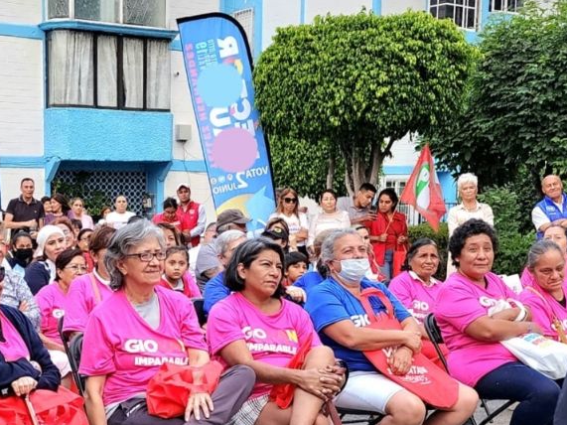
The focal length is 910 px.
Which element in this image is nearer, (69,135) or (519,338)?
(519,338)

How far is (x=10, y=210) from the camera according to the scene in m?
12.2

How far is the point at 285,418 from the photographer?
4646 millimetres

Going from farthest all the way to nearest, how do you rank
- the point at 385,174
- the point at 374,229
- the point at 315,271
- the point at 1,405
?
the point at 385,174, the point at 374,229, the point at 315,271, the point at 1,405

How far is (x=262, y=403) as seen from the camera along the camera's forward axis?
4732 millimetres

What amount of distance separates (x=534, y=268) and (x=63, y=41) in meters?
16.2

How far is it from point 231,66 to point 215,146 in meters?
0.97

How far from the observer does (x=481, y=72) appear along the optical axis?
1497cm

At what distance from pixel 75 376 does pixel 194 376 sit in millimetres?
780

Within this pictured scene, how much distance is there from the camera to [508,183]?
1620 cm

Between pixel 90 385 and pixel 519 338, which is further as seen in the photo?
pixel 519 338

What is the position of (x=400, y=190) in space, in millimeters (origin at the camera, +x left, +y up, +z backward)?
(-3236, 617, -24969)

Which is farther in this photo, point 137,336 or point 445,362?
point 445,362

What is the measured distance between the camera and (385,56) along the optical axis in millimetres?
13725

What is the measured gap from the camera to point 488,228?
5617 millimetres

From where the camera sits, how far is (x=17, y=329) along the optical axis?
4314 mm

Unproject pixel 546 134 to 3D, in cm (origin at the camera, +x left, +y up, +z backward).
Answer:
(-422, 125, -1439)

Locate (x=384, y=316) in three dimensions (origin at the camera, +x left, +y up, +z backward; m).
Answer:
(-0.59, -0.61, -5.29)

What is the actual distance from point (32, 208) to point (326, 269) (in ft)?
24.3

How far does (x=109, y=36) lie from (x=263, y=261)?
54.8 feet

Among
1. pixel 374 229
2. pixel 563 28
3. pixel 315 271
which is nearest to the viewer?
pixel 315 271

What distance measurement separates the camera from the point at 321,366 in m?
4.68

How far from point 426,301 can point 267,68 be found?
9047 millimetres
